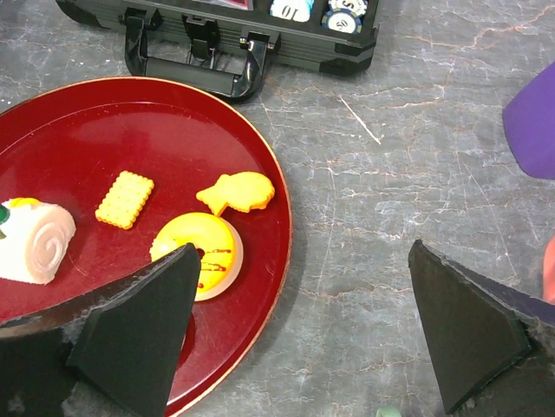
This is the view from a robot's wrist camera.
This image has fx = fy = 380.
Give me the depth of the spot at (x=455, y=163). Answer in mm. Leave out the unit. 345
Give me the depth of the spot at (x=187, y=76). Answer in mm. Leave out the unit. 367
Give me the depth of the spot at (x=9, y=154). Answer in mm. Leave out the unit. 357
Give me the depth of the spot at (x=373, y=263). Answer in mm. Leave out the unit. 309
